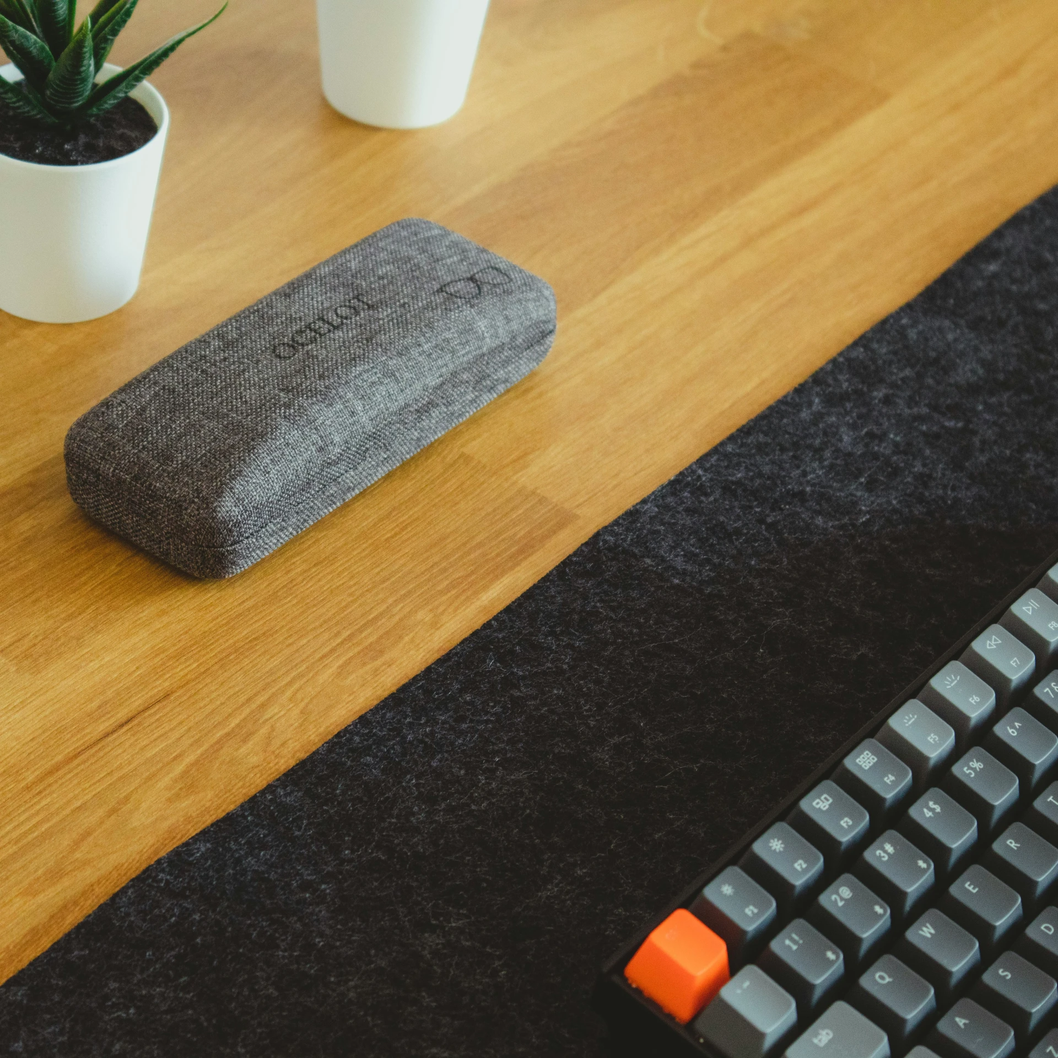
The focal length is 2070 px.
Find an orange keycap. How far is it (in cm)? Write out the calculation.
Pixel: (680, 965)
Opposite edges: (668, 1011), (693, 915)
Apparent size = √((693 − 668)² + (1011 − 915)²) = 99 px
Real size ≈ 1.9 cm
Distance from the camera = focal length × real size ÷ apparent size = 2070 × 1.9 ÷ 99 = 39.7 cm
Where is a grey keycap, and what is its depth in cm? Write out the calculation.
Pixel: (737, 913)
Opposite edges: (721, 872), (754, 957)
Apparent size = √((754 − 721)² + (957 − 872)²) = 91 px
Real size ≈ 1.8 cm
Distance from the camera = focal length × real size ÷ apparent size = 2070 × 1.8 ÷ 91 = 40.9 cm
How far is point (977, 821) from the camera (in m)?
0.419
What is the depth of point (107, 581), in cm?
48.1
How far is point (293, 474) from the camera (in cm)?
48.2
